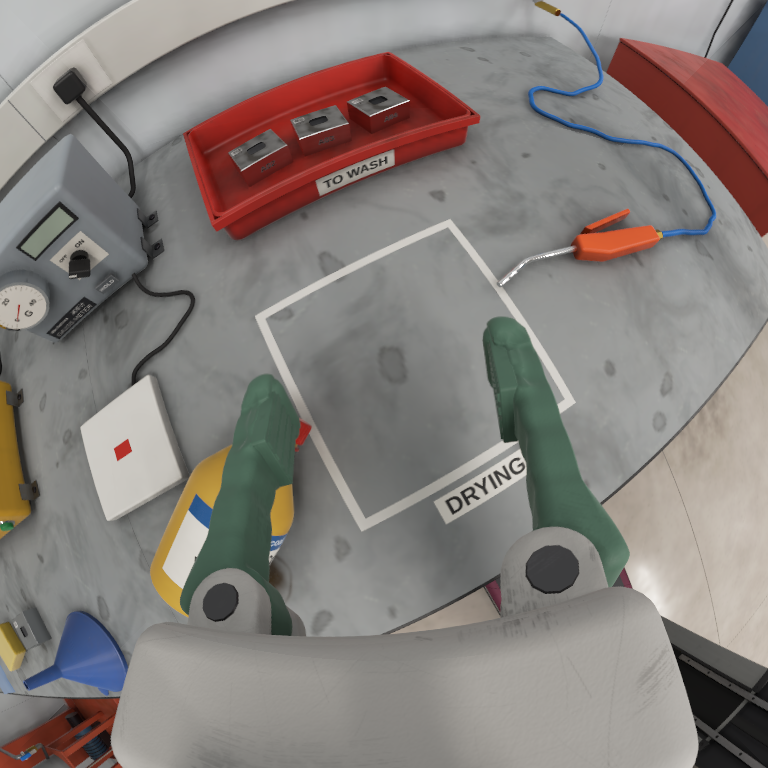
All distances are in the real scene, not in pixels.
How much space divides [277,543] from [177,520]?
0.073 m

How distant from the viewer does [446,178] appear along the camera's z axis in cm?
34.0

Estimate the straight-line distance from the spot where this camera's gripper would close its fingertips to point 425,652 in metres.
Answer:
0.107

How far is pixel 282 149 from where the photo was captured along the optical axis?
0.326 m

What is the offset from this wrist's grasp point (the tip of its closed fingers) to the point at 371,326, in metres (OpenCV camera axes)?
(-0.011, -0.049, 0.170)

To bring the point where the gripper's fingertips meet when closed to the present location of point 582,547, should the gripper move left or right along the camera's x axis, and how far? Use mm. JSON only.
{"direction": "right", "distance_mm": 34}

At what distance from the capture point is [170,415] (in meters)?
0.298

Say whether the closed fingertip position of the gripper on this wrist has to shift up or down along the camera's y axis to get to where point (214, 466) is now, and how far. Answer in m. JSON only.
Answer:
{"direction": "down", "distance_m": 0.057}

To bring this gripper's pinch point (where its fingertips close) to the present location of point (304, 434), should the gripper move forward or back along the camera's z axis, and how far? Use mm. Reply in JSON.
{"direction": "forward", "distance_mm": 107}

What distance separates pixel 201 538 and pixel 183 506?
1.09 inches

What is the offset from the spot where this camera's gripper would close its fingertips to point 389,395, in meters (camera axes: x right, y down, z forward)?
(0.004, 0.011, 0.157)

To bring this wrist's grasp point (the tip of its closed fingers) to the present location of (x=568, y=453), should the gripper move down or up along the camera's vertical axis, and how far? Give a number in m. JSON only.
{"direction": "down", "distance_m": 0.017}

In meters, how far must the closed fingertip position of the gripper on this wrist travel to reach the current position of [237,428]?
0.058

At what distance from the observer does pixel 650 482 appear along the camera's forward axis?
1.037 meters

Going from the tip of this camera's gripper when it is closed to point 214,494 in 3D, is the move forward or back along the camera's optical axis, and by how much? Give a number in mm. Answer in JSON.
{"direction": "forward", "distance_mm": 64}

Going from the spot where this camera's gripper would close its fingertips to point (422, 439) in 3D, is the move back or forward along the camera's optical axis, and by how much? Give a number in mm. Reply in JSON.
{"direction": "forward", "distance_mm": 148}

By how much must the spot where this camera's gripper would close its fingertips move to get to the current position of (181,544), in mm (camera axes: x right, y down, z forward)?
(-136, 110, 57)

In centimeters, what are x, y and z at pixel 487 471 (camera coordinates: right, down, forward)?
(8.5, 7.2, 27.5)

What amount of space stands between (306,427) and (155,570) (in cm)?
16.2

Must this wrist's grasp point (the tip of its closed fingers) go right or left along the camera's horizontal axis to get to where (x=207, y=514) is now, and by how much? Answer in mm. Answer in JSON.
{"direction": "left", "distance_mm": 113}
